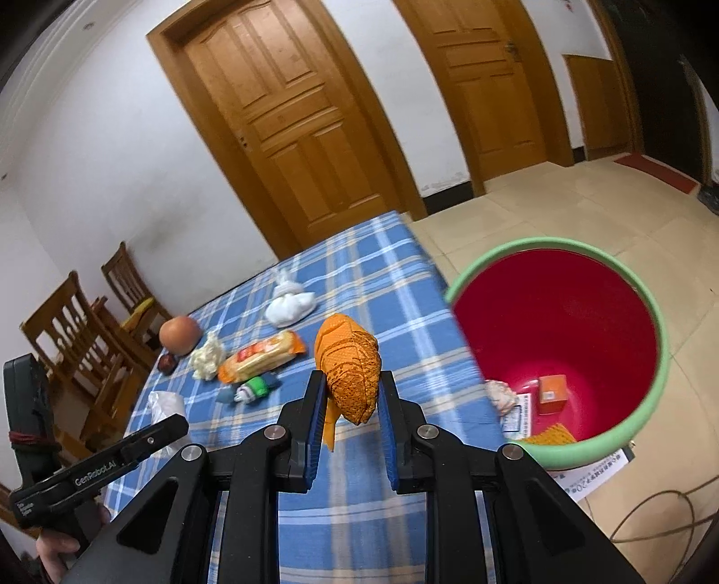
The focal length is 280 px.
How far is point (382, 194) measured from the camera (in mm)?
1734

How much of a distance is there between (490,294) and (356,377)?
24.6 centimetres

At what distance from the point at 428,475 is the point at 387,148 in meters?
1.617

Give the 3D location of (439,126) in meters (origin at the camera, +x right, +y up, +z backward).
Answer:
(0.490, 1.037, -1.286)

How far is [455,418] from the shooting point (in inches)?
6.55

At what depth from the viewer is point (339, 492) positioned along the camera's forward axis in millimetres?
160

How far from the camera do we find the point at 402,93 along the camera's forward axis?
116.3 centimetres

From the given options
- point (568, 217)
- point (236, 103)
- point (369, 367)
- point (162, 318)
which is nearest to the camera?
point (369, 367)

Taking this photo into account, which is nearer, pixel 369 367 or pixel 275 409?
pixel 369 367

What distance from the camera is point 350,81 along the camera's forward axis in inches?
49.65

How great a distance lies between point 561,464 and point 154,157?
6.592ft

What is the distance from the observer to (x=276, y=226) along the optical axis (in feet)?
5.605

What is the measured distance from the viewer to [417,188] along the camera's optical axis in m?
1.518

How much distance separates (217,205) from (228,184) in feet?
0.499

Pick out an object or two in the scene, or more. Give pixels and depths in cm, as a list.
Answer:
- scrunched orange wrapper [348,364]: 11.9 cm
- small orange box [551,393]: 31.4 cm

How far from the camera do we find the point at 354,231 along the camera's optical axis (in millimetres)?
453

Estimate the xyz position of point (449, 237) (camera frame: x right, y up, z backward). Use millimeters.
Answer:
(498, 363, -1358)

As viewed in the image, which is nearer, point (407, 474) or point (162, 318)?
point (407, 474)
